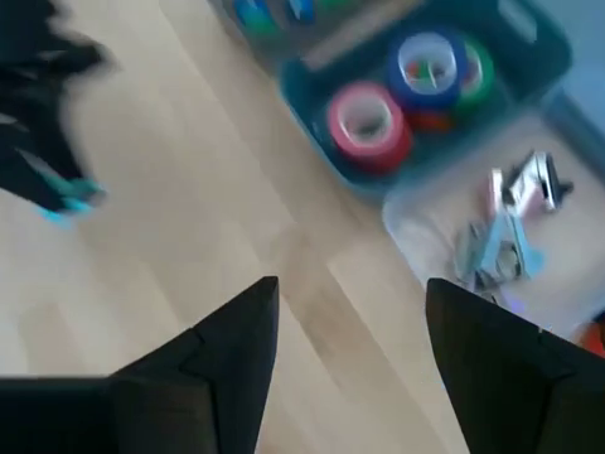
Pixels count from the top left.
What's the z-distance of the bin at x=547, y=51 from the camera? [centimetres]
31.2 centimetres
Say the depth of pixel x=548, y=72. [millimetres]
318 millimetres
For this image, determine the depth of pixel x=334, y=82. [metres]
0.386 metres
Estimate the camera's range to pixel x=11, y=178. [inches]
11.9 inches
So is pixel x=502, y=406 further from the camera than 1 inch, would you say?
Yep
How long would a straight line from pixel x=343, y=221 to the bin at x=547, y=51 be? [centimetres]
21.3 centimetres
